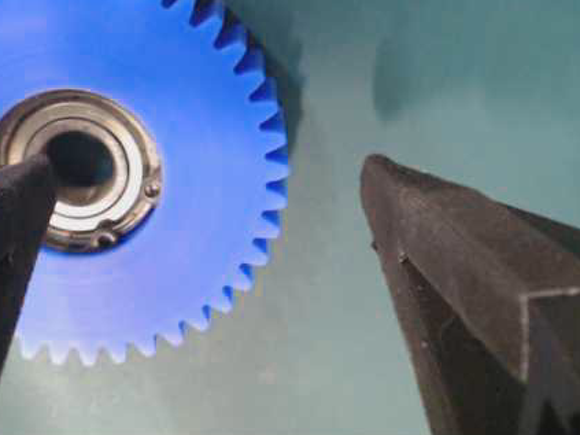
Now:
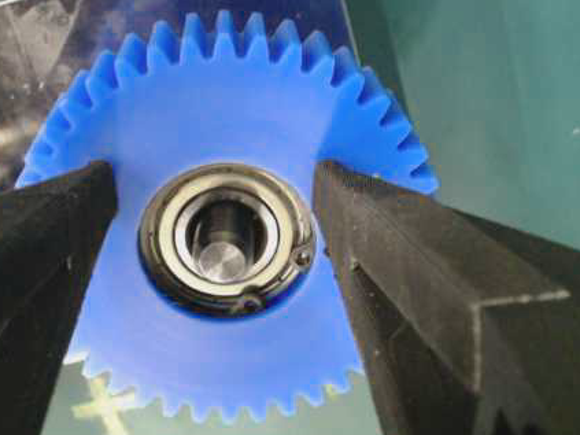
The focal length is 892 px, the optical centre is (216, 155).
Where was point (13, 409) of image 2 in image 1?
on the gripper
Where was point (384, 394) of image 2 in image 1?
on the gripper
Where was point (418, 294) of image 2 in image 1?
on the gripper
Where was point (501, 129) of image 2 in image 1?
out of view
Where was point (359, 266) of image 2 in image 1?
on the gripper
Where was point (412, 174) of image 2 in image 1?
moved
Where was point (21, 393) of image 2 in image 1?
on the gripper
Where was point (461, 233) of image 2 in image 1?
on the gripper
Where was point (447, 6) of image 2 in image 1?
out of view
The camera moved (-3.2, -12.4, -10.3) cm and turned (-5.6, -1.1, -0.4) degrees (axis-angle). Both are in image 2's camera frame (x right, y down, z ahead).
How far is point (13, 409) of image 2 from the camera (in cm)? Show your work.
Match in image 1: it moves with the camera, so can't triangulate
Depth ≈ 11.8 cm
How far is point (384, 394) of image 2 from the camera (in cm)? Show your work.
Match in image 1: it moves with the camera, so can't triangulate
Depth ≈ 12.1 cm
